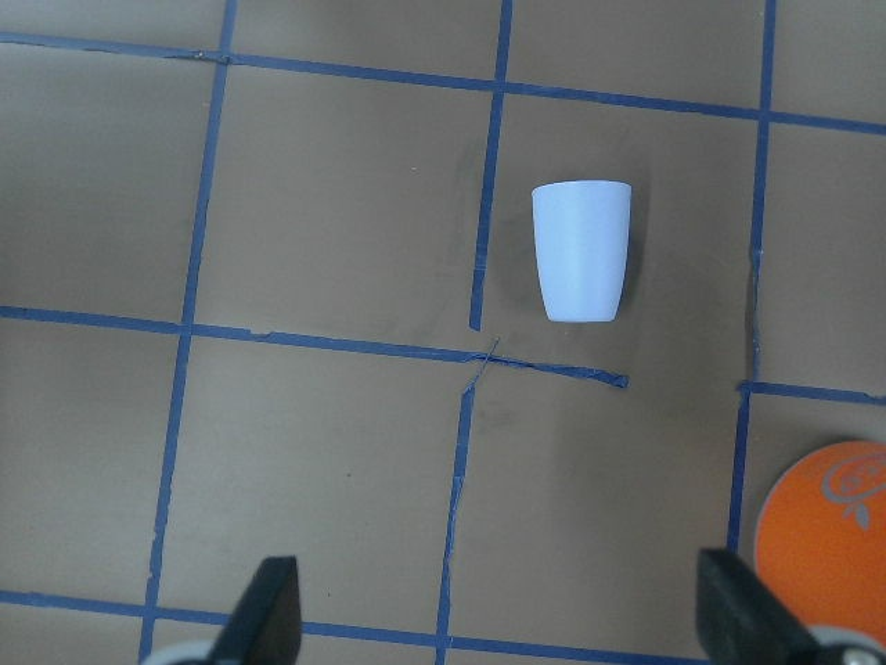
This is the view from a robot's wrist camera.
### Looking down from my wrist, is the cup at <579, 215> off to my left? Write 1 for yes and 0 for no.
0

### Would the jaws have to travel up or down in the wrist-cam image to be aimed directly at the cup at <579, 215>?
up

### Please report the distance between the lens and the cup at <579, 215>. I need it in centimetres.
48.7

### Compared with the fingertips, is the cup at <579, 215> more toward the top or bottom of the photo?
top

